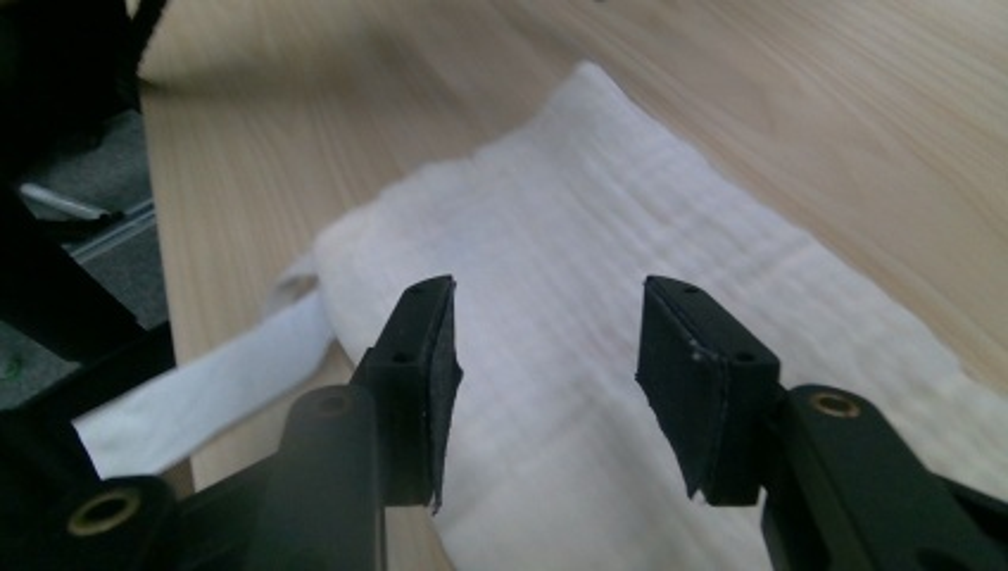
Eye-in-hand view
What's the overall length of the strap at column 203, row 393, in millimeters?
It comes to about 93 millimeters.
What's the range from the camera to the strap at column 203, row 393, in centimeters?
It's roughly 18.2 centimeters from the lens.
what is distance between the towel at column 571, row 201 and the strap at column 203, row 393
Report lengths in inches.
approx 5.9 inches
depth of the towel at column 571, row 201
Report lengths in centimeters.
About 19.4 centimeters from the camera.
